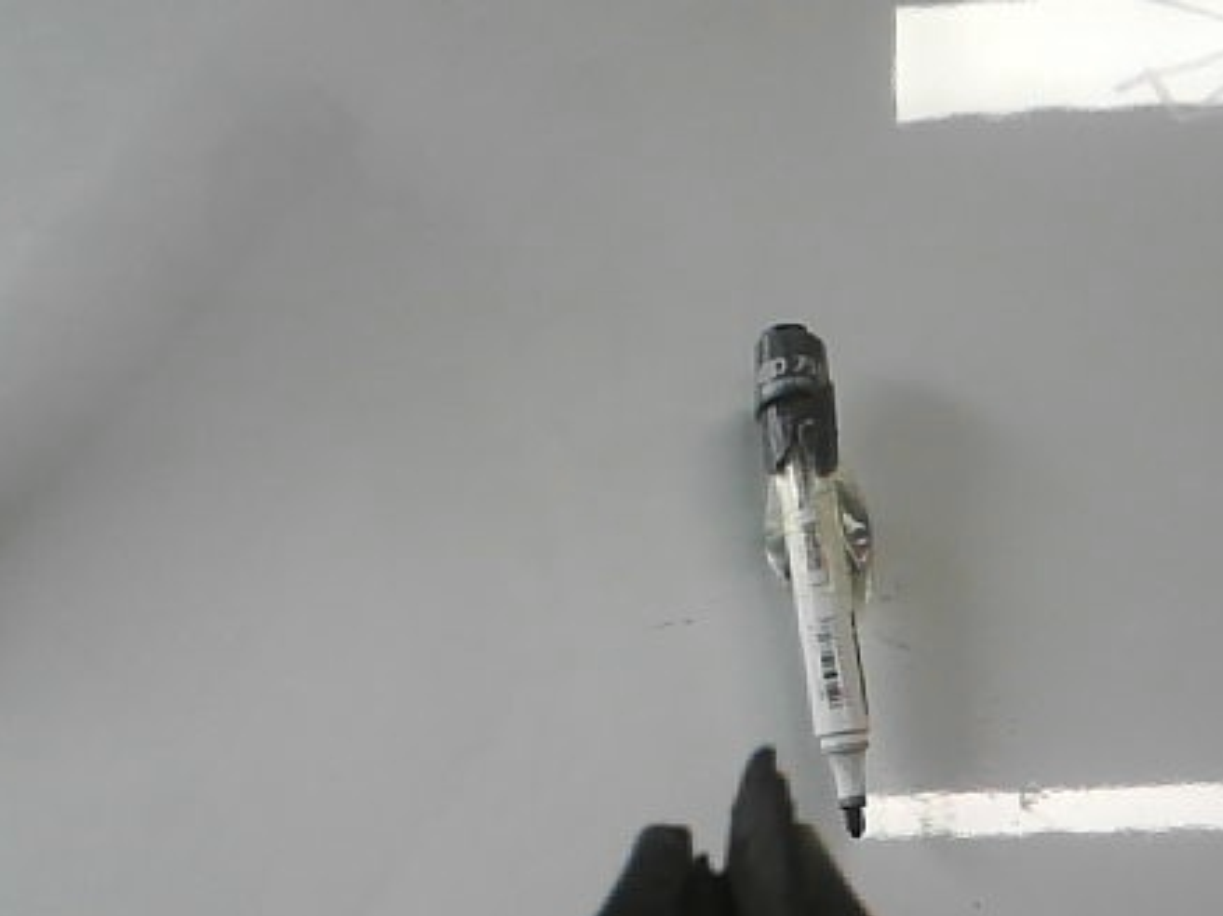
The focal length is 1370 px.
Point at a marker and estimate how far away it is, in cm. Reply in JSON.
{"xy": [816, 615], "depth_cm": 34.8}
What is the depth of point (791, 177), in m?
0.406
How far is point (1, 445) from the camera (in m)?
0.394
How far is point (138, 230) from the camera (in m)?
0.410
